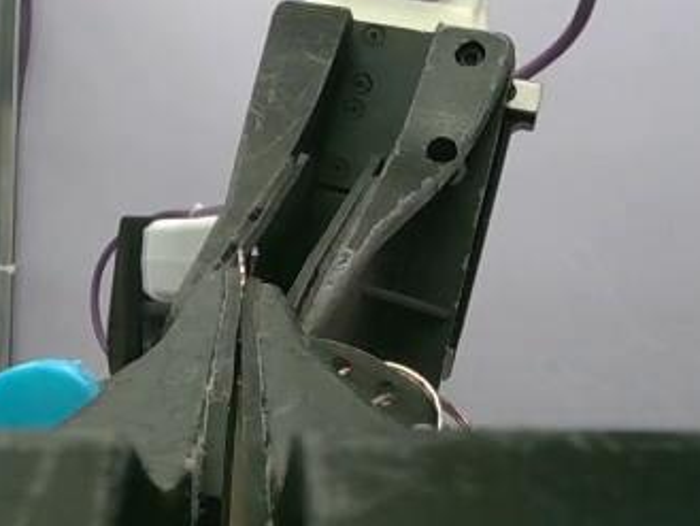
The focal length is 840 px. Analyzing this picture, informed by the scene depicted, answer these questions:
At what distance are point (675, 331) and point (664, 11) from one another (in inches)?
11.65

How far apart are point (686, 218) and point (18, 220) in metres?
0.624

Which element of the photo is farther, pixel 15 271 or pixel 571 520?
pixel 15 271

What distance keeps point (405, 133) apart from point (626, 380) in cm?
68.6

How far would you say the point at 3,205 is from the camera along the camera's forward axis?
0.744m

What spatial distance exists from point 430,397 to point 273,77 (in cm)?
9.3

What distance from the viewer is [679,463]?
0.120ft

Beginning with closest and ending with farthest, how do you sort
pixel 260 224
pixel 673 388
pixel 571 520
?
pixel 571 520 → pixel 260 224 → pixel 673 388

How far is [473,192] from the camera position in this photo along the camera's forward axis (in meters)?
0.228

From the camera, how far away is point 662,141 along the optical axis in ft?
2.581

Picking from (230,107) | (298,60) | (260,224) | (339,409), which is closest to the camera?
(339,409)

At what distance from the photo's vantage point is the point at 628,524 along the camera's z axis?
35 millimetres

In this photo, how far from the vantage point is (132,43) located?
732 millimetres

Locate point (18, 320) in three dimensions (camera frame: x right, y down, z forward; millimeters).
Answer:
(-321, 56, 781)

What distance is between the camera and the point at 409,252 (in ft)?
0.745

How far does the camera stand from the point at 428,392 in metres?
0.211

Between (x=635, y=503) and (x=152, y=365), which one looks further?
(x=152, y=365)

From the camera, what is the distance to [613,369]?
834 millimetres

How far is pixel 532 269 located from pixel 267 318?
0.710 meters

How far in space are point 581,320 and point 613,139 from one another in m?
0.172

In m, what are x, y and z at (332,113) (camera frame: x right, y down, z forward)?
(-0.005, -0.041, 0.229)

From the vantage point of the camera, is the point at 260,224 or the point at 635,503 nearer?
the point at 635,503

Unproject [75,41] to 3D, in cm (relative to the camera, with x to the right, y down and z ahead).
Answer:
(-25.1, -20.3, 72.9)
